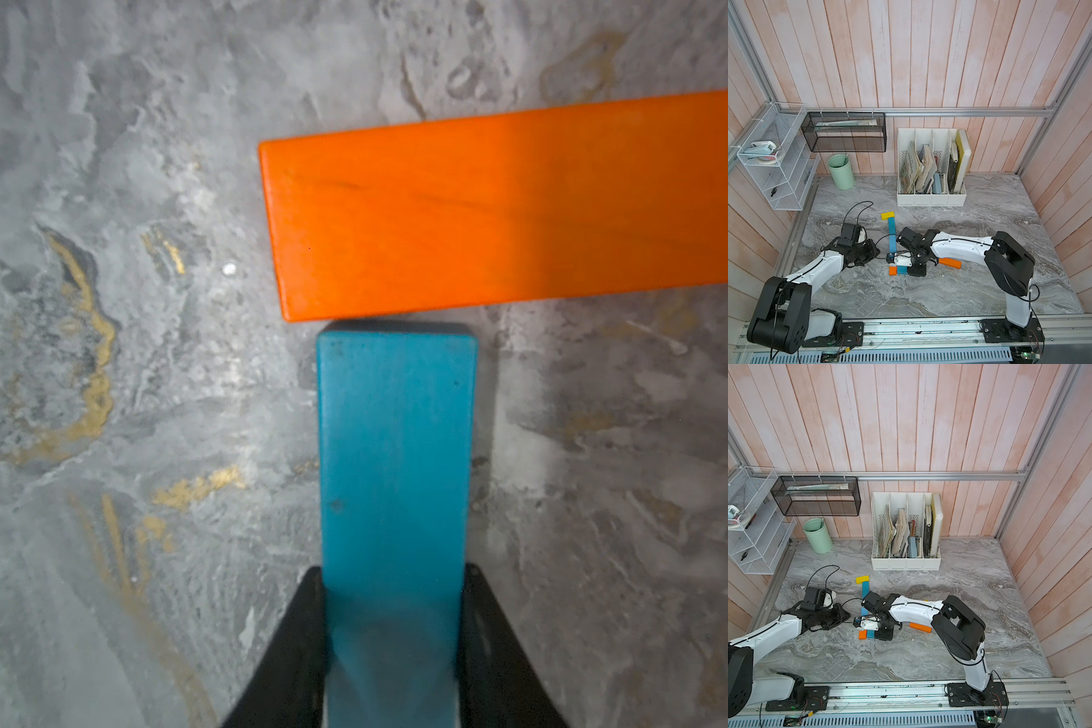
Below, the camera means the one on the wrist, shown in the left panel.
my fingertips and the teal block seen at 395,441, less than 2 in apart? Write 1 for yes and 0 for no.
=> 1
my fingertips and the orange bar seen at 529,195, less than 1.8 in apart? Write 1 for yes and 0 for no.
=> 0
